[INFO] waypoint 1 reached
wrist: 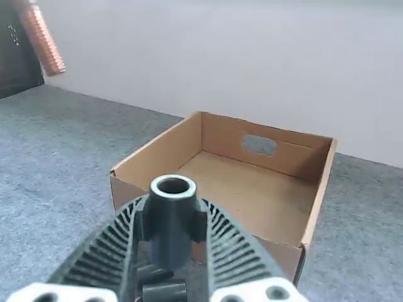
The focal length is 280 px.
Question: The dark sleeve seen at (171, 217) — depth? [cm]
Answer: 11.3

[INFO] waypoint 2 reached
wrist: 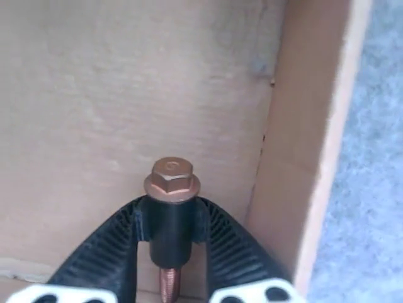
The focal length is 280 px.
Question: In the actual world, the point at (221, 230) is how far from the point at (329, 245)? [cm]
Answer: 7.6

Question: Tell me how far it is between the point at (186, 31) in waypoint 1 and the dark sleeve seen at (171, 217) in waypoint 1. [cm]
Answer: 46.4

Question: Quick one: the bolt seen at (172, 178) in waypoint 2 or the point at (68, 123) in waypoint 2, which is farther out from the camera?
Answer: point at (68, 123) in waypoint 2

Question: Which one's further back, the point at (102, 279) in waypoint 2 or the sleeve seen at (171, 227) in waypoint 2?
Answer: sleeve seen at (171, 227) in waypoint 2

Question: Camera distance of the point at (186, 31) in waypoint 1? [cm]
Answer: 50.9

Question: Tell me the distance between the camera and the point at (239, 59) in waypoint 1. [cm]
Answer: 48.4

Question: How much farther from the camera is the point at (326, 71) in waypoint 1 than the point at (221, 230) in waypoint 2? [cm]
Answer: 32.3

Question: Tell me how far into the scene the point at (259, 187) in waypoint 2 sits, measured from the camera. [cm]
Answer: 14.7

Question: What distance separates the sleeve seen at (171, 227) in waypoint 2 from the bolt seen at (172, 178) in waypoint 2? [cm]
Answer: 2.2

